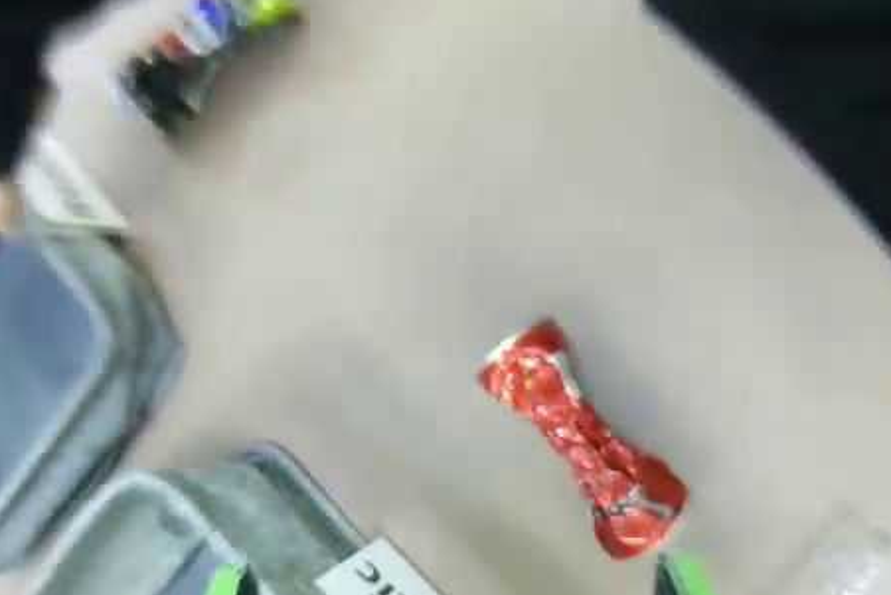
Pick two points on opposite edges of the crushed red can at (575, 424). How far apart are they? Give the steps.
Actual span ≈ 12.1 cm
Edge pixels: (512, 339), (663, 542)
Span in pixels = √((663 − 512)² + (542 − 339)²) = 253 px
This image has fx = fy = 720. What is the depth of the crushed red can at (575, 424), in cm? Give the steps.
Distance = focal length × actual span ÷ span in pixels = 720 × 12.1 ÷ 253 = 34.4 cm
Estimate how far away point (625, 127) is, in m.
0.389
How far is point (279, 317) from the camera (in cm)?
41.9
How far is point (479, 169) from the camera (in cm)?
40.3
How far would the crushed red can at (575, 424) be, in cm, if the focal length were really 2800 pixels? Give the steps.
Distance = focal length × actual span ÷ span in pixels = 2800 × 12.1 ÷ 253 = 133.9 cm
